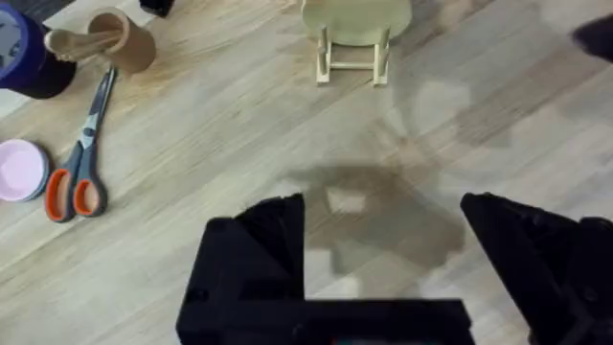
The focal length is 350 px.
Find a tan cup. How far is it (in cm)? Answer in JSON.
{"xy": [114, 40], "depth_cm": 40.8}
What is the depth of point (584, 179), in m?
0.384
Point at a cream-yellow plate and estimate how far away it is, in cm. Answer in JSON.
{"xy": [356, 17], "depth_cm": 39.8}
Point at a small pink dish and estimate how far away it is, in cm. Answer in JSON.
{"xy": [20, 168], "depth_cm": 45.2}
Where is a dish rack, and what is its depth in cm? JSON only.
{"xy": [354, 48], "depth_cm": 43.1}
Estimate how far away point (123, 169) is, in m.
0.448
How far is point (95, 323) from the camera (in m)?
0.432
